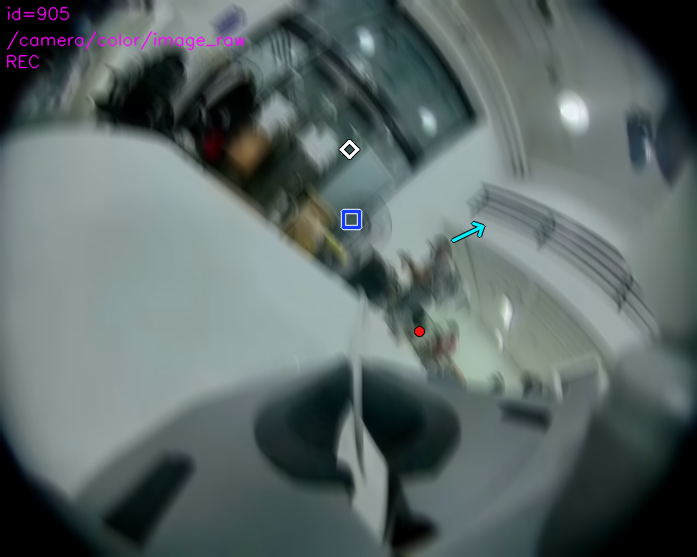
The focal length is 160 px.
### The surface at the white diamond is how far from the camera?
Approx. 2.19 m

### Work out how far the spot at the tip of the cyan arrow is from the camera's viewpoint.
Approx. 2.34 m

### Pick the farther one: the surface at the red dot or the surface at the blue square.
The surface at the red dot

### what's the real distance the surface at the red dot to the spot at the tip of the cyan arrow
Approx. 3.30 m

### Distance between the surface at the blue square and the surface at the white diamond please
Approx. 1.19 m

